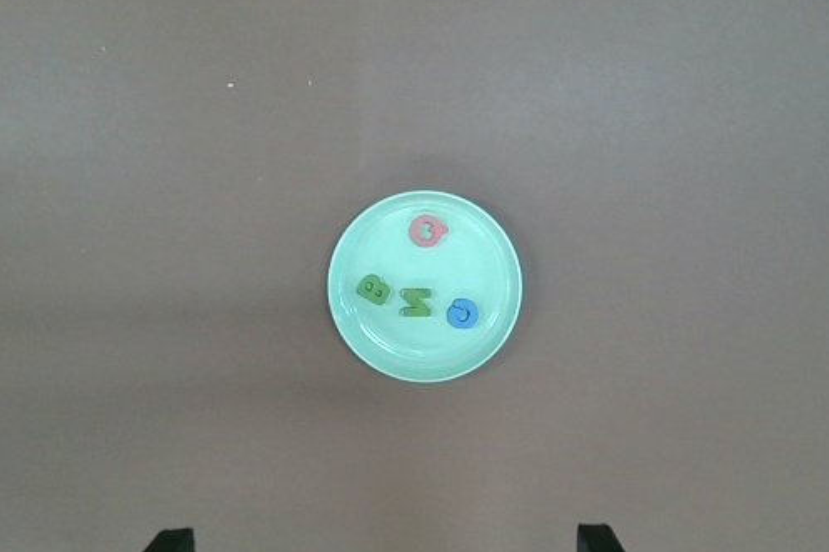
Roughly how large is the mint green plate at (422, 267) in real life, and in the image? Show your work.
Real size ≈ 19.8 cm
Opposite edges: (327, 286), (521, 286)
Size in the image = 521 − 327 = 194 px
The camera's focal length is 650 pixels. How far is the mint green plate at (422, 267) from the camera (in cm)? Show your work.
Depth = focal length × real size ÷ size in the image = 650 × 19.8 ÷ 194 = 66.3 cm
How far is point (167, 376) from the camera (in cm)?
71.2
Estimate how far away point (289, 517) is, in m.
0.738
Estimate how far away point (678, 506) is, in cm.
71.8
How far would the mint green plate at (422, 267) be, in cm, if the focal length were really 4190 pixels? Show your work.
Depth = focal length × real size ÷ size in the image = 4190 × 19.8 ÷ 194 = 427.6 cm
